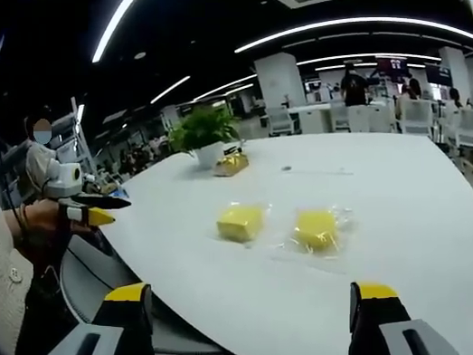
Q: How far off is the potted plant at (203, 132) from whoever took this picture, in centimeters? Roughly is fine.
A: 87 centimeters.
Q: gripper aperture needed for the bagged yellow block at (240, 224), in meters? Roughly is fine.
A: 0.10 meters.
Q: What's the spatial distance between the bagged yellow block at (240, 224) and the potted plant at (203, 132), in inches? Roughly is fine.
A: 25 inches.
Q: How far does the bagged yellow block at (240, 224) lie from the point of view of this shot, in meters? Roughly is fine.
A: 0.40 meters.
